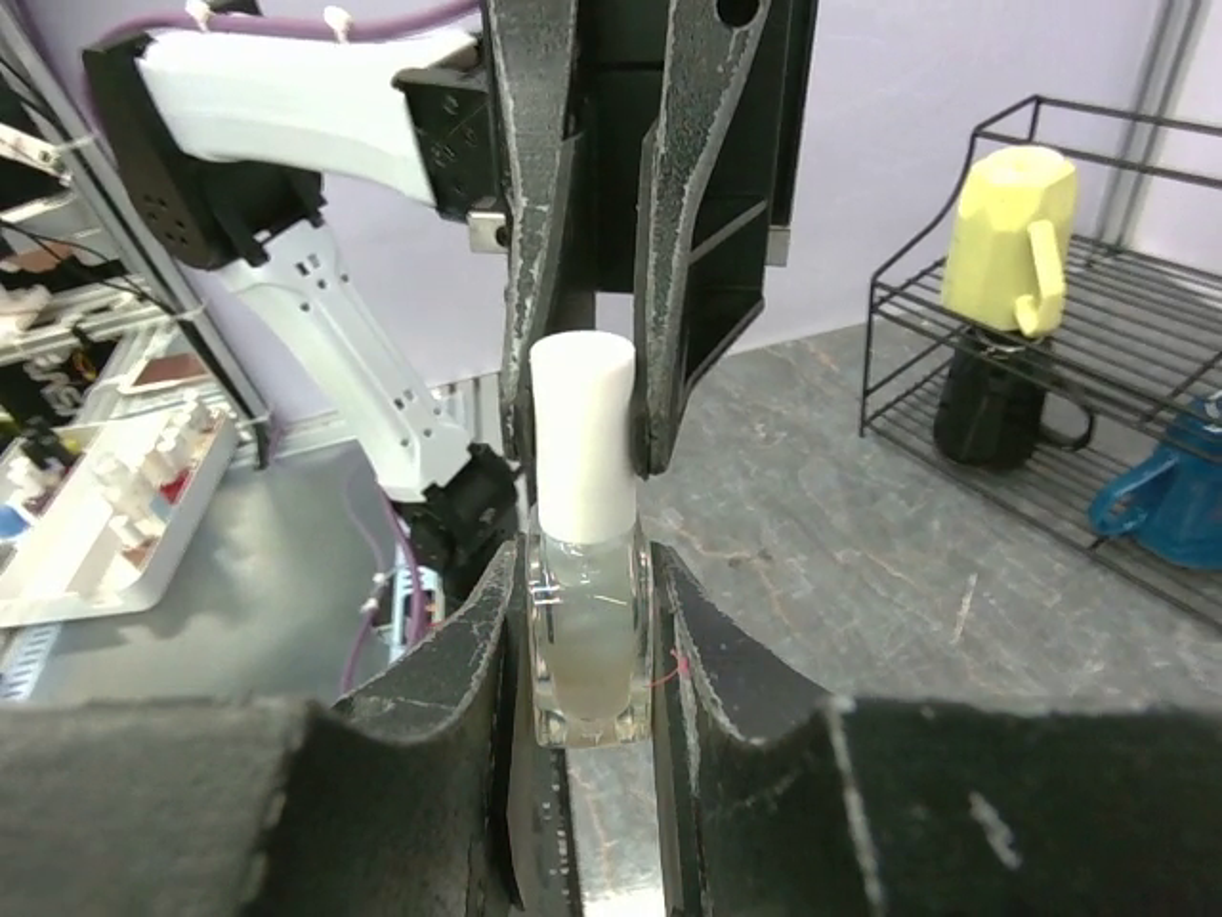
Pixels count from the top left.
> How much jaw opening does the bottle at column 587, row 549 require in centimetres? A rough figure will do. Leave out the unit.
2
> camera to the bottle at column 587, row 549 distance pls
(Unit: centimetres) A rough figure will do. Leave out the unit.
12
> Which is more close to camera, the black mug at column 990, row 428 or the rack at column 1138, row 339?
black mug
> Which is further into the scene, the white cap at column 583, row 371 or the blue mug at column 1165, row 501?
blue mug
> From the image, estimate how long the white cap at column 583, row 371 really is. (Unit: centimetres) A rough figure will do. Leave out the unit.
3
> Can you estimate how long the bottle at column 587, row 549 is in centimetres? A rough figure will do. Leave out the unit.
7
